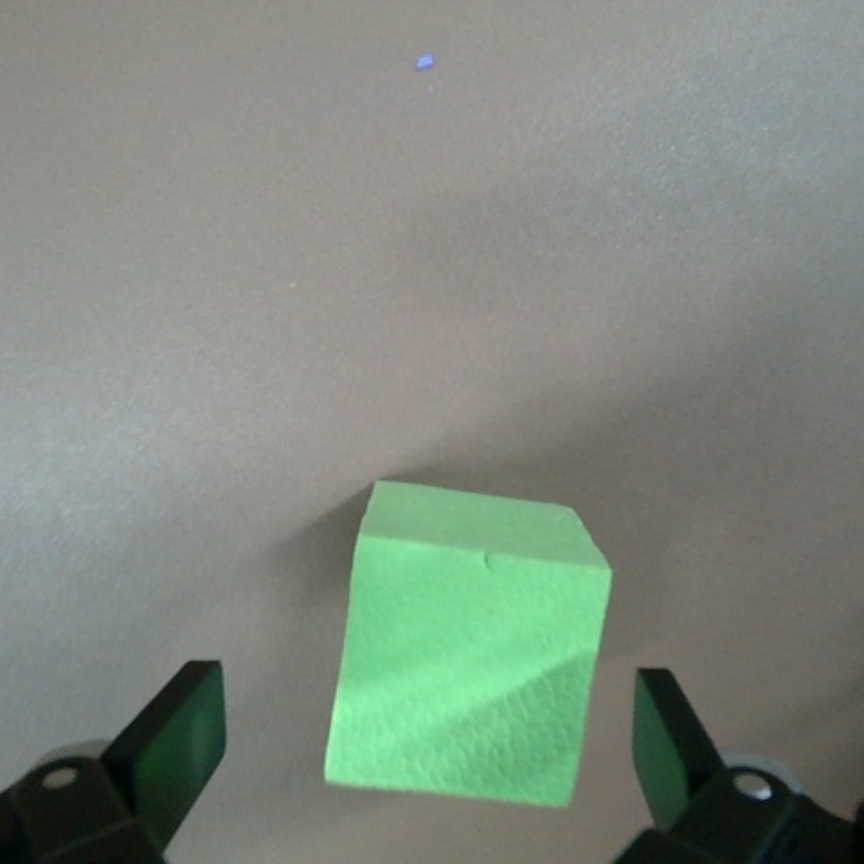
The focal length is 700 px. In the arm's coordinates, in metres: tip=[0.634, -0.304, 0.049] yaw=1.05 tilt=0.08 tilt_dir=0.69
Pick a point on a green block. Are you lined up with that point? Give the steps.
Green block: pixel (465, 638)
Where the gripper would land: (429, 703)
Offset right in the image ≈ 0.008 m
Offset up in the image ≈ 0.023 m
Image right, in the arm's axes = (cos(yaw), sin(yaw)) = (cos(1.05), sin(1.05)) = (0.498, 0.867)
Image up, in the arm's axes = (-sin(yaw), cos(yaw)) = (-0.867, 0.498)
Move = offset right × image right + offset up × image up = 0.008 × (0.498, 0.867) + 0.023 × (-0.867, 0.498) = (-0.016, 0.018) m
Target = tip + move = (0.634, -0.304) + (-0.016, 0.018) = (0.618, -0.286) m
Length of the move = √((-0.016)² + 0.018²) = 0.024 m
Lined up (within 0.02 m)? 0.024 ≥ 0.02, so no
